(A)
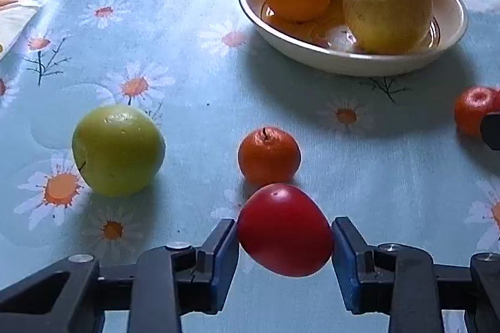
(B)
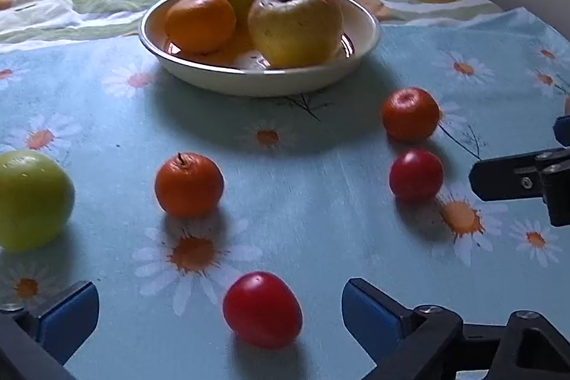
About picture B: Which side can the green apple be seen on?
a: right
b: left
b

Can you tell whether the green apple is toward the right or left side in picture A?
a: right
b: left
b

